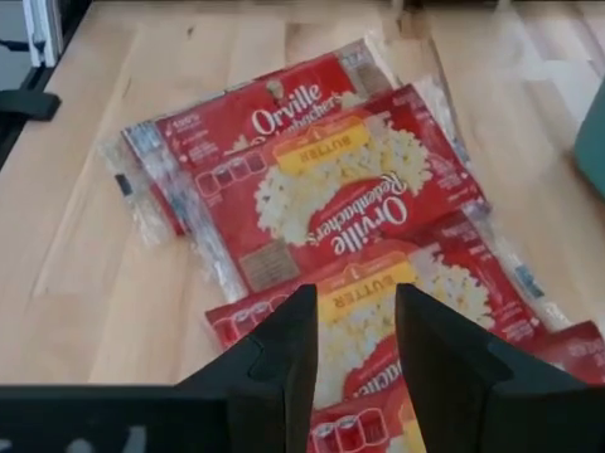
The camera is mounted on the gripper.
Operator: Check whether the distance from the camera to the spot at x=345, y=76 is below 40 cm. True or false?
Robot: true
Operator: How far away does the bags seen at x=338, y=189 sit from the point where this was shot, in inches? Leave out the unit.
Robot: 9.6
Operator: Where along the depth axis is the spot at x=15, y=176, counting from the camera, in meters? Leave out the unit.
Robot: 0.288
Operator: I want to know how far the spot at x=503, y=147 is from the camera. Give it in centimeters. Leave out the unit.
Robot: 29.3
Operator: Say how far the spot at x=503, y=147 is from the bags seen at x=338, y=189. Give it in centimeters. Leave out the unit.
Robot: 14.1
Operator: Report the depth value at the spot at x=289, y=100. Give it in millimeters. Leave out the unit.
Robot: 277
